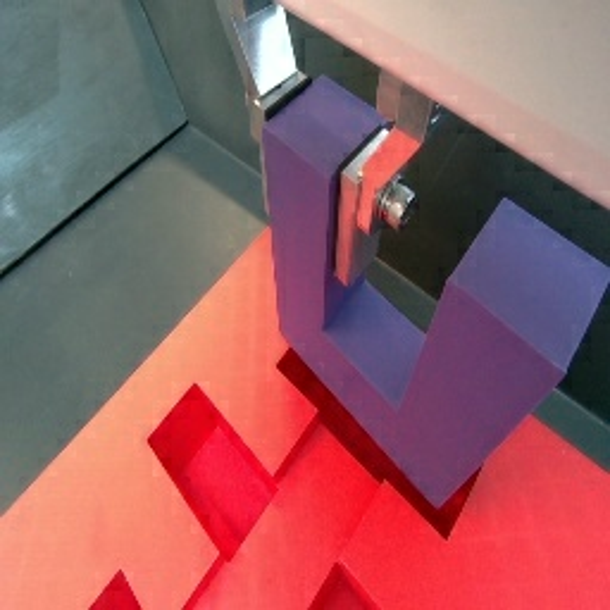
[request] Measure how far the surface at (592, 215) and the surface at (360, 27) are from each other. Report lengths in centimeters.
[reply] 18.6 cm
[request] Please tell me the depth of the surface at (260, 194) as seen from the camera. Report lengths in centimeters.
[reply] 35.6 cm
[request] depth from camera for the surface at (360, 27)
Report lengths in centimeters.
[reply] 7.8 cm
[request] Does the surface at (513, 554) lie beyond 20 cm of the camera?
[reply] No
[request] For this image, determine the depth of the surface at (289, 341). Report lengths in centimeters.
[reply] 20.0 cm
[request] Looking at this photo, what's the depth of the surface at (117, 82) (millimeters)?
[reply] 395 mm
